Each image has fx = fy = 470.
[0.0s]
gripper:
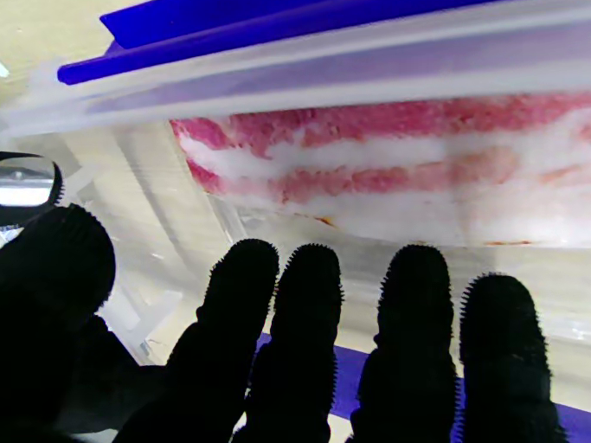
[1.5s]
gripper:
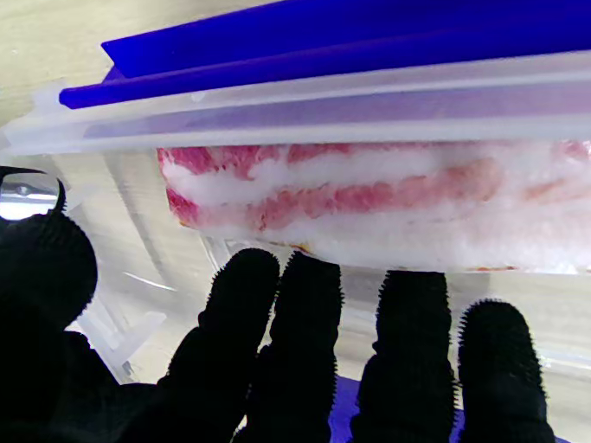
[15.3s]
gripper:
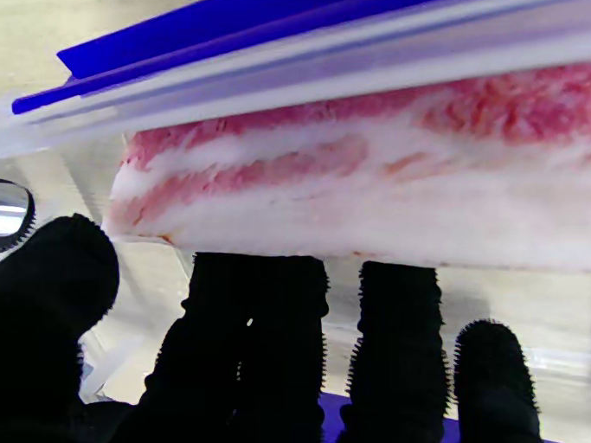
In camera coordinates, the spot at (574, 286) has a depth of 5.5 inches.
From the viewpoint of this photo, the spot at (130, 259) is 8.2 inches away.
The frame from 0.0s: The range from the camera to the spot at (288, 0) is 5.0 inches.
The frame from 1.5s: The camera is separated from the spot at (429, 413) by 4.1 inches.
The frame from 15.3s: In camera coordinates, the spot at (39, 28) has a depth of 6.3 inches.
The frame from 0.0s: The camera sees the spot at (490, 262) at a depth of 6.1 inches.
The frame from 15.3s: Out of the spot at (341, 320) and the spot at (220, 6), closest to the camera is the spot at (220, 6).
